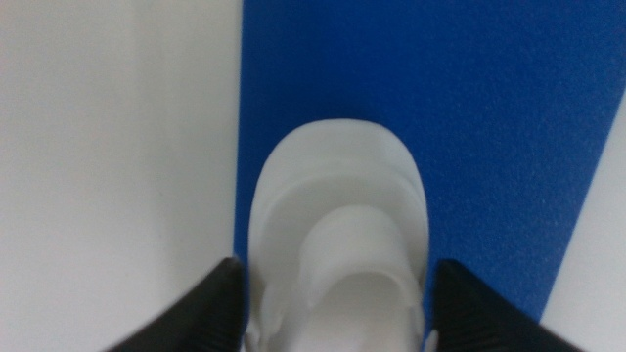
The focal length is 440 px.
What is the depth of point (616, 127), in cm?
11.8
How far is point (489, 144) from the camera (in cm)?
12.2
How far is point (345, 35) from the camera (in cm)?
11.2
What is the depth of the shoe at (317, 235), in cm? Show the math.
Actual size ≈ 5.0 cm
Edges: (250, 233), (427, 240)
Size in the image = √((427 - 250)² + (240 - 233)²) = 177 px
Depth = focal length · actual size / size in the image = 440 · 5.0 / 177 = 12.4 cm
